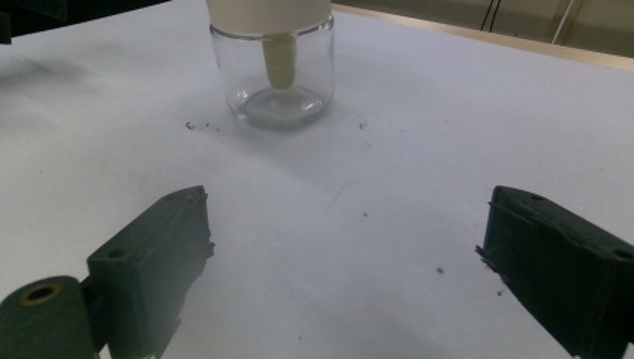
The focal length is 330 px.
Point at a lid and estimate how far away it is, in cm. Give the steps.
Position in the image: (241, 17)
Edges: (211, 17), (328, 17)
Apparent size = 328 − 211 = 117 px
Real size ≈ 7.3 cm
Distance = focal length × real size ÷ apparent size = 330 × 7.3 ÷ 117 = 20.6 cm
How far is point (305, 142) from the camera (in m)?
0.226
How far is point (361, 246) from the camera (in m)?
0.161
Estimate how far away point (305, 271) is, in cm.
15.1
